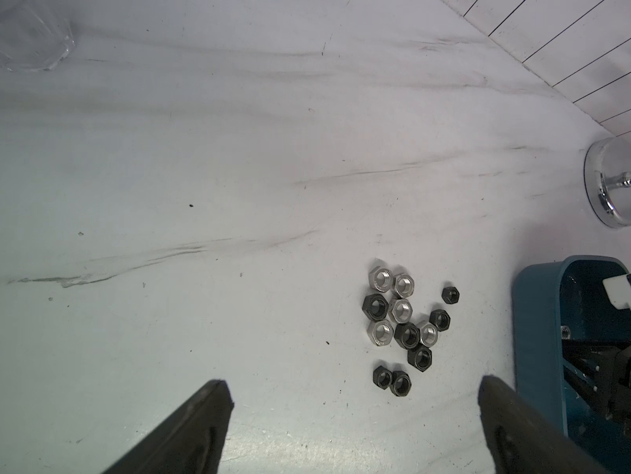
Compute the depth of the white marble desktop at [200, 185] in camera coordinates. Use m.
Estimated at 0.245 m.
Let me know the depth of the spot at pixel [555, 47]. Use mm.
It's about 351 mm away.
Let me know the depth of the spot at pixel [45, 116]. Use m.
Close to 0.221 m.
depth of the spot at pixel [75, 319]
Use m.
0.213 m or so.
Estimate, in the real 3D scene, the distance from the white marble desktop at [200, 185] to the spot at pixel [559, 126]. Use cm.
Approximately 53.9 cm.
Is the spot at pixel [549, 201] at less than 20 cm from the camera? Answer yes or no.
no
